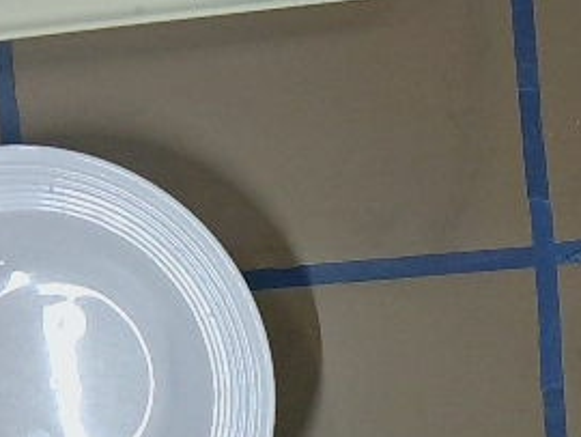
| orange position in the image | no orange in this image |
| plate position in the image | 24,390 |
